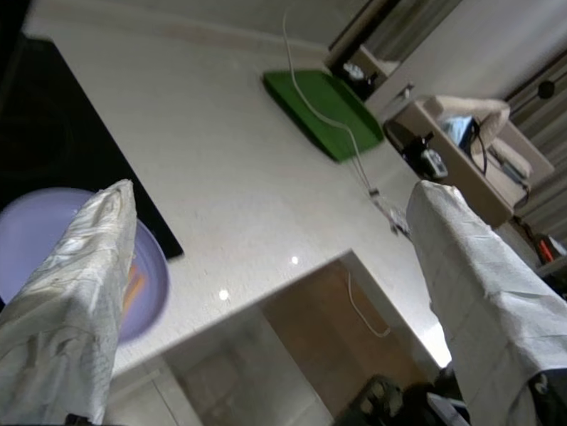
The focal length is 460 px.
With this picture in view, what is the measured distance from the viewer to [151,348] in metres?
0.497

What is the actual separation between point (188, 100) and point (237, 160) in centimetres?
15.1

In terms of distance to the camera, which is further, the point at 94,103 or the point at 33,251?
the point at 94,103

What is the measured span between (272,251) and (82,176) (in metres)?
0.313

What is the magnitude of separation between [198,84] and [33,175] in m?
0.456

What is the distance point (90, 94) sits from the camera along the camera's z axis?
0.703 meters

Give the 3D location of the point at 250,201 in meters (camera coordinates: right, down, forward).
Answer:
(-0.059, -0.020, 0.796)

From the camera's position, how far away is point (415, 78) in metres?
1.828

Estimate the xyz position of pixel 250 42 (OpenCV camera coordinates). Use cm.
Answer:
(-8.4, -42.4, 116.2)

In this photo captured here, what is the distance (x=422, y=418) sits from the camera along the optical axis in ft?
2.131

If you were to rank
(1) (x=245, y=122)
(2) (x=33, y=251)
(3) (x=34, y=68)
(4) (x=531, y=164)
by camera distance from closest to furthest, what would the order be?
(2) (x=33, y=251) < (3) (x=34, y=68) < (1) (x=245, y=122) < (4) (x=531, y=164)

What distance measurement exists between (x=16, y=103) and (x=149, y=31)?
40.9cm

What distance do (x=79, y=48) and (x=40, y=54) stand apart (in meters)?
0.091

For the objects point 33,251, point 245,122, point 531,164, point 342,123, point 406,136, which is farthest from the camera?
point 531,164

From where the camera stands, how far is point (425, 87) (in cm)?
197.4

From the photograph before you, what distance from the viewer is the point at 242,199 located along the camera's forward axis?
787mm

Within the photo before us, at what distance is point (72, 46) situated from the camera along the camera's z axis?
74.5cm

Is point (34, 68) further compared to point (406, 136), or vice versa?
point (406, 136)

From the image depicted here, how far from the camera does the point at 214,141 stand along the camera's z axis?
2.744 ft

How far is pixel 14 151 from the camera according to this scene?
1.769ft

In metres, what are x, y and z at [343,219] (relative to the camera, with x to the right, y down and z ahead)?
(0.116, 0.012, 0.952)

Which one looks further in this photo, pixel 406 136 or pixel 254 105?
pixel 406 136

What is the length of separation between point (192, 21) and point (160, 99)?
0.975 feet
